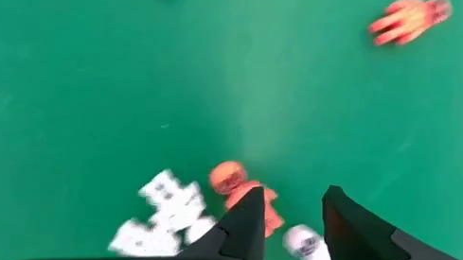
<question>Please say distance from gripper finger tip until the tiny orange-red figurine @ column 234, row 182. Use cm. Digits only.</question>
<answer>3.9</answer>
